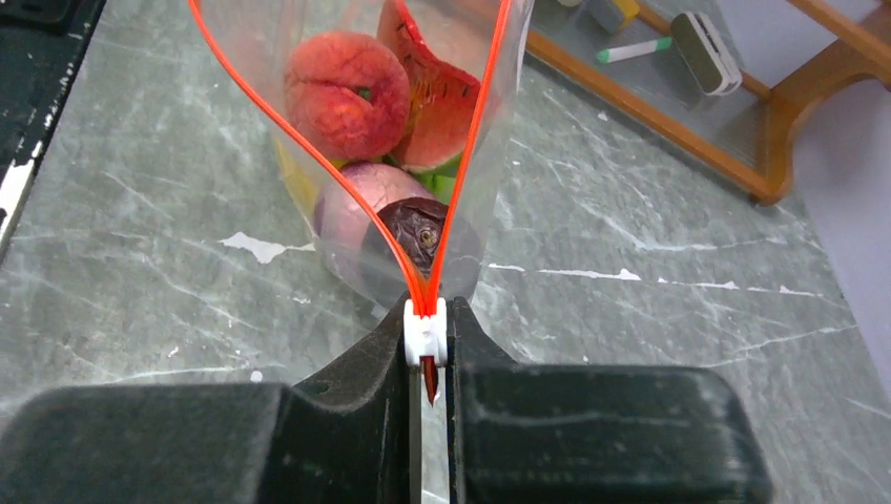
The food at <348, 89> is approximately 5.8 centimeters in width.
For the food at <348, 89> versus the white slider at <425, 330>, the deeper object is the food.
